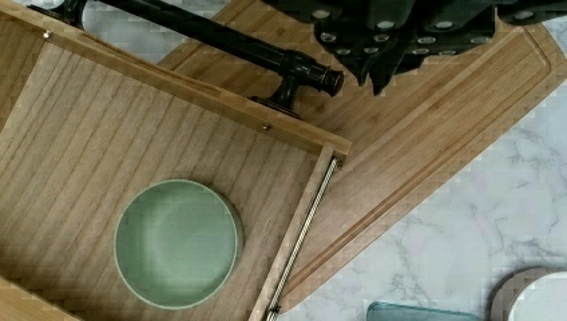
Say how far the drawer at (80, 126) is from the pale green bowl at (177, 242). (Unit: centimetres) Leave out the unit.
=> 16
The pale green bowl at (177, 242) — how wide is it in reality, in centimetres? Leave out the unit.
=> 12
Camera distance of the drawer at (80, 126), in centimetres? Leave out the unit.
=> 44
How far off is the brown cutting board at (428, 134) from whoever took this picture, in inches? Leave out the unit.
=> 17
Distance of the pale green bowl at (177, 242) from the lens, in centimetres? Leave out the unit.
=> 41
